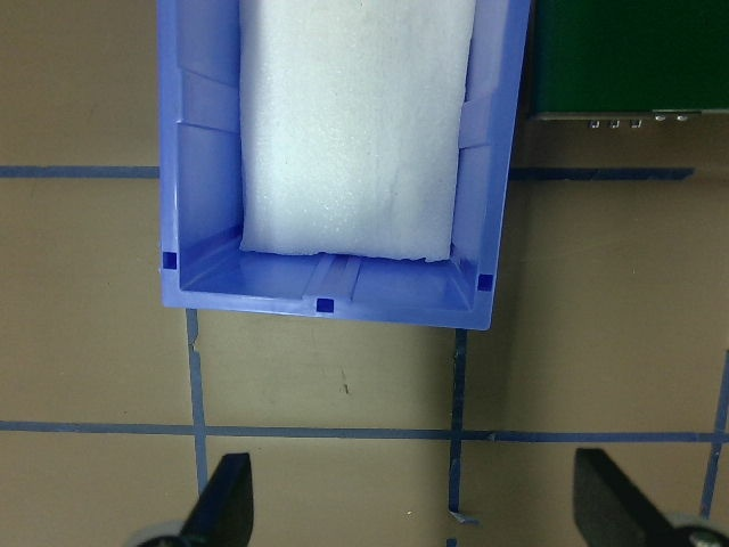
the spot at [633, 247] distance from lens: 0.445 m.
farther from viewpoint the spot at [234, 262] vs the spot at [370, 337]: The spot at [370, 337].
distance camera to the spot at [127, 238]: 0.452 m.
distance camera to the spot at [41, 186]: 0.443 m.
